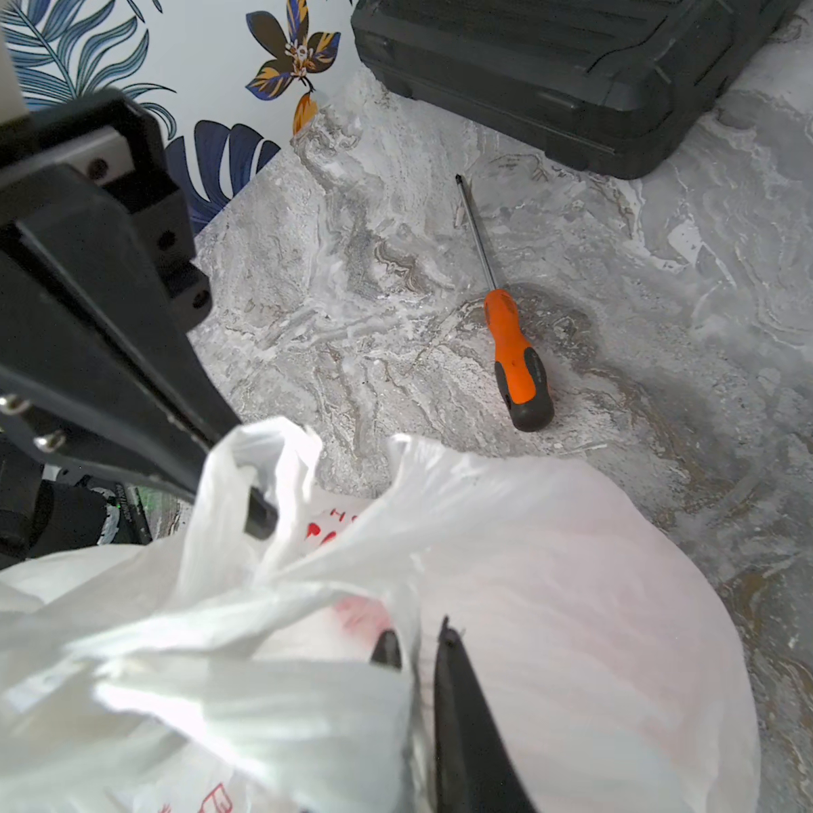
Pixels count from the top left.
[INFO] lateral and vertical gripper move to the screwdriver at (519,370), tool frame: right 64 mm / down 34 mm
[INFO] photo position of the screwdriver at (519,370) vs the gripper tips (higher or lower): higher
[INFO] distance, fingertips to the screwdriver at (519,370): 231 mm
